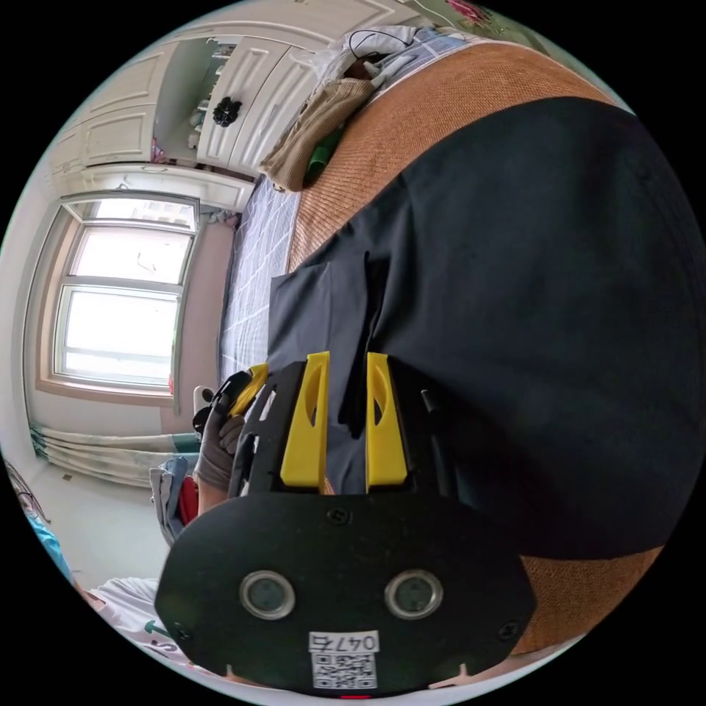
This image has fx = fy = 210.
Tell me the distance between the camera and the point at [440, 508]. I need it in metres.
around 0.04 m
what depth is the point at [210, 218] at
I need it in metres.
around 1.32 m
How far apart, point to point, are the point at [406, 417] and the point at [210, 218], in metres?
around 2.21 m
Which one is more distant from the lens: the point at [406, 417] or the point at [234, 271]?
the point at [234, 271]
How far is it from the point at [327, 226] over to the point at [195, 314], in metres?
around 1.70 m
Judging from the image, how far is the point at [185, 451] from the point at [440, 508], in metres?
around 1.93 m
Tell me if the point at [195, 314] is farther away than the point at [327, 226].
yep
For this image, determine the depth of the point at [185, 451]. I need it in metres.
around 1.21 m
